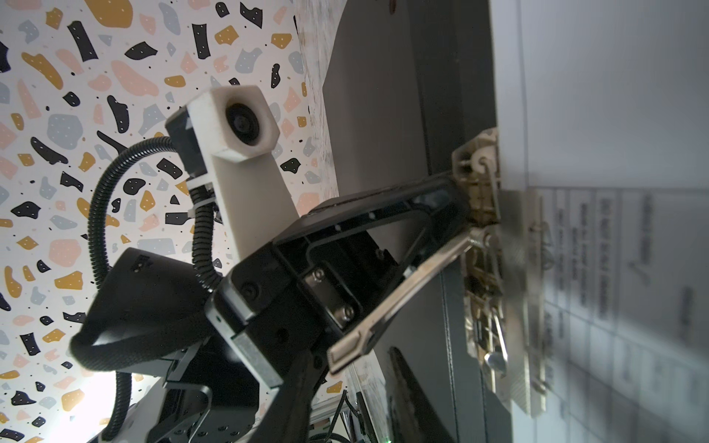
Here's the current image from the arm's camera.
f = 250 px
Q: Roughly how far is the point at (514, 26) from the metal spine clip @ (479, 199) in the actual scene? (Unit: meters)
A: Roughly 0.05 m.
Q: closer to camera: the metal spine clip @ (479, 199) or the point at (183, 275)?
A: The metal spine clip @ (479, 199).
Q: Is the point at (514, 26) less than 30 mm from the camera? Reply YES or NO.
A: NO.
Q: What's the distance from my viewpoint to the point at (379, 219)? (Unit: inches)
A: Roughly 4 in.
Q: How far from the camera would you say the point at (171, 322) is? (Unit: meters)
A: Roughly 0.14 m.
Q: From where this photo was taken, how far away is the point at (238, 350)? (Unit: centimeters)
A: Roughly 11 cm.
